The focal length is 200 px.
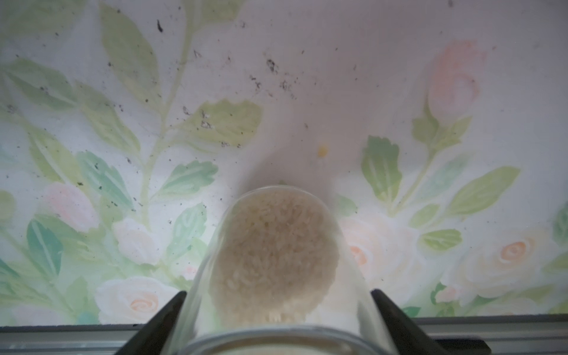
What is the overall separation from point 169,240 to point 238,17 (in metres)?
0.160

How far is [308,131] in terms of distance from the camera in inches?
5.39

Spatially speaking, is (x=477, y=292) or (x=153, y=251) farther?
(x=477, y=292)

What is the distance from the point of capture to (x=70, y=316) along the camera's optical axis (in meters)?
0.200

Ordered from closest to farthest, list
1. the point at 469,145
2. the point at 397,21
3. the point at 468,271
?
1. the point at 397,21
2. the point at 469,145
3. the point at 468,271

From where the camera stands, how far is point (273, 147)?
140 mm

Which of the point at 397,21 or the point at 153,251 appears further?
the point at 153,251

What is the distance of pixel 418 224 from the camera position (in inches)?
6.78

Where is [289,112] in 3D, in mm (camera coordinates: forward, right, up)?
(131, 7, 45)

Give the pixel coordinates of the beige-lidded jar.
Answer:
(274, 261)

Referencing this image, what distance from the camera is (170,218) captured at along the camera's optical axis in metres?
0.160

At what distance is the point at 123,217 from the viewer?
15.8 centimetres

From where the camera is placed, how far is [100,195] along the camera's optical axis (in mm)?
150

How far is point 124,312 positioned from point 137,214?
0.118 metres

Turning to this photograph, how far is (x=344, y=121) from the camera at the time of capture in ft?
0.443

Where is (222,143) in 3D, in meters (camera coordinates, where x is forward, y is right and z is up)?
(0.138, -0.039, 0.027)

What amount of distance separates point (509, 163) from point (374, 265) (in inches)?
5.05

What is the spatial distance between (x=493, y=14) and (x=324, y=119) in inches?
4.19
